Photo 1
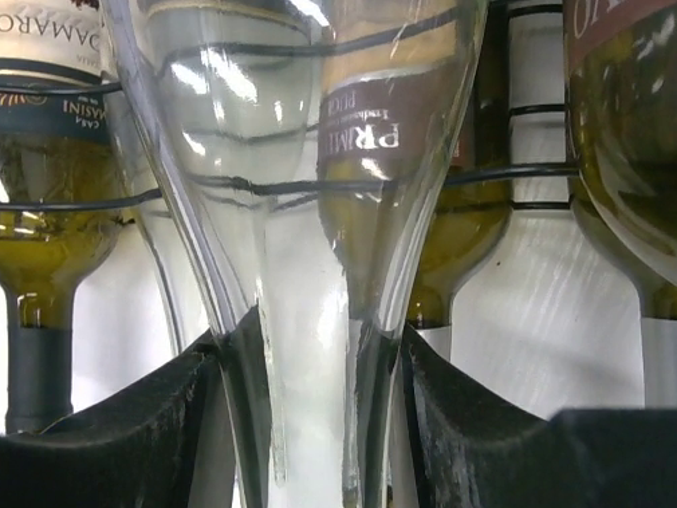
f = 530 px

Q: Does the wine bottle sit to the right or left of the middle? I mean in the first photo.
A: right
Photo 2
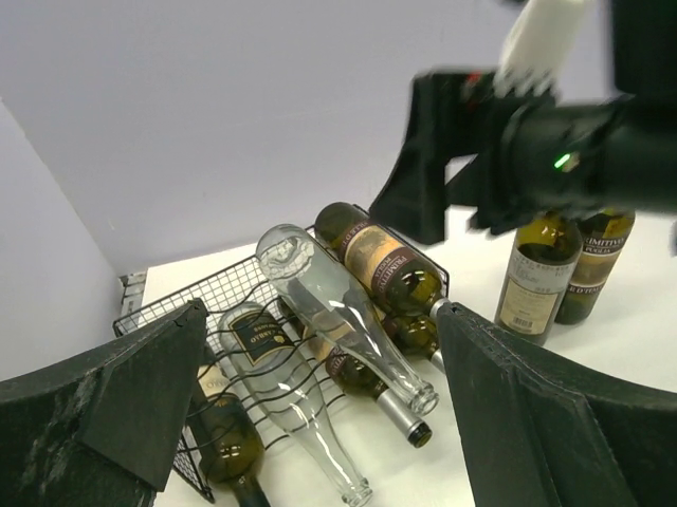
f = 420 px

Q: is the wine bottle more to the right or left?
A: left
